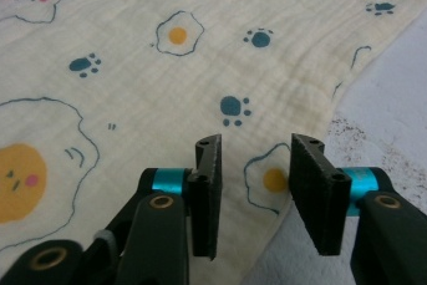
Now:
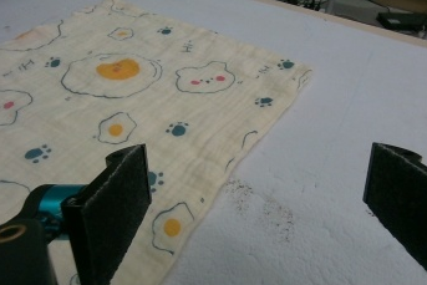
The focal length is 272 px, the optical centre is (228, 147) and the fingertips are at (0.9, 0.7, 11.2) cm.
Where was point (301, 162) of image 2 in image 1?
out of view
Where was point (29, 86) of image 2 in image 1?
out of view
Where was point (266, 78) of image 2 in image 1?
out of view
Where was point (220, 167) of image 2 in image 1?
[326, 94]
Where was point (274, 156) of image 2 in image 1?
[396, 86]
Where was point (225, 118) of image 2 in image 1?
[325, 27]
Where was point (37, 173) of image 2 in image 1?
[87, 91]
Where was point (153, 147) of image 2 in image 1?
[230, 61]
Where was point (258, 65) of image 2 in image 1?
out of view
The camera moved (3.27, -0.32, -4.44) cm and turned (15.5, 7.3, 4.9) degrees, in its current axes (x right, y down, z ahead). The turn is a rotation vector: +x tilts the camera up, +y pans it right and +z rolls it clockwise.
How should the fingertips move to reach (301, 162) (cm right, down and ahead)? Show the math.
Match in image 1: out of view, so can't triangulate
Depth by eye ≈ 19.0 cm
Right of the camera = (x − centre x) × depth ÷ focal length = (301 − 228) × 19.0 ÷ 272 = 5.1 cm
Down from the camera = (y − centre y) × depth ÷ focal length = (162 − 147) × 19.0 ÷ 272 = 1.0 cm
Offset = (right, down, depth) − fingertips = (5.1, 1.0, 19.0) − (0.9, 0.7, 11.2) = (4.2, 0.3, 7.8) cm
Between the fingers? no
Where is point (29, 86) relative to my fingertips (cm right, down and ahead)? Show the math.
Match in image 1: out of view, so can't triangulate
Depth by eye ≈ 23.4 cm
Right of the camera ≈ -17.4 cm
Down from the camera ≈ -5.3 cm
Offset = (right, down, depth) − fingertips = (-17.4, -5.3, 23.4) − (0.9, 0.7, 11.2) = (-18.3, -6.0, 12.2) cm
Between the fingers? no
